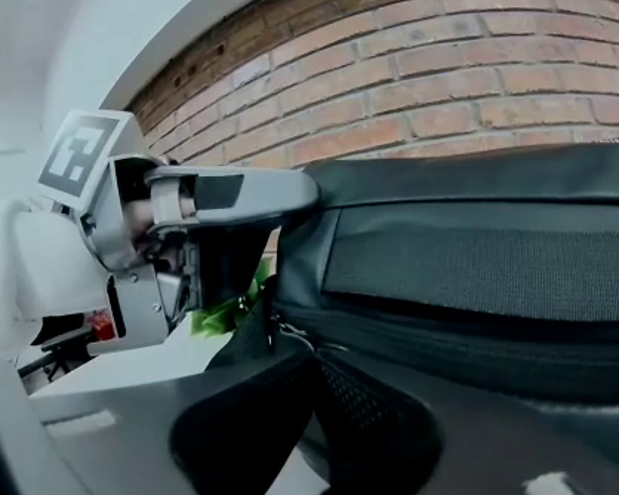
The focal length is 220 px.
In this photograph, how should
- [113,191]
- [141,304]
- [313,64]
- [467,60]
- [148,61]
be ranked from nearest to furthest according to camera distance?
1. [113,191]
2. [141,304]
3. [467,60]
4. [313,64]
5. [148,61]

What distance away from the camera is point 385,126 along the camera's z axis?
0.357 meters

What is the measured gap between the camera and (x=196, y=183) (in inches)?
4.48

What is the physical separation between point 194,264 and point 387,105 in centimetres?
39.3

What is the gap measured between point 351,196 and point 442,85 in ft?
1.177

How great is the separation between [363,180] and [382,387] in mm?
110

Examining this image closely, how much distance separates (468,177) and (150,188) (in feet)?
0.554

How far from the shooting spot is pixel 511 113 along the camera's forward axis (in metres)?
0.257

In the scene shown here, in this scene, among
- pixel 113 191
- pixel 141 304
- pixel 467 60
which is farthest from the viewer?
pixel 467 60

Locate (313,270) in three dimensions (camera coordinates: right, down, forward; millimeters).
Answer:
(2, 13, 126)

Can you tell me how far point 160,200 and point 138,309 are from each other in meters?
0.067

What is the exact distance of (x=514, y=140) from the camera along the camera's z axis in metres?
0.268

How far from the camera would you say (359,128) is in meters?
0.377

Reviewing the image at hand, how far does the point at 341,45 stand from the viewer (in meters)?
0.343

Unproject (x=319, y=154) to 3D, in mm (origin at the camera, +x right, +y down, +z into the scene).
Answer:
(18, -184, 424)

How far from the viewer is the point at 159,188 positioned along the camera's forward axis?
0.368ft

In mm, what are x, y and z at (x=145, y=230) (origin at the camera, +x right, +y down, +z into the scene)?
(-96, -10, 115)

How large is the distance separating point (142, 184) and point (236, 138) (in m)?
0.452

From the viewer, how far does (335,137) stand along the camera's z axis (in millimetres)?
400

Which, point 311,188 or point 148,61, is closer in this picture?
point 311,188

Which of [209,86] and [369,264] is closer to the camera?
[369,264]

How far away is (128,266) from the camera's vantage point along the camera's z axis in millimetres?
110

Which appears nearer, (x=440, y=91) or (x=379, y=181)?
(x=379, y=181)
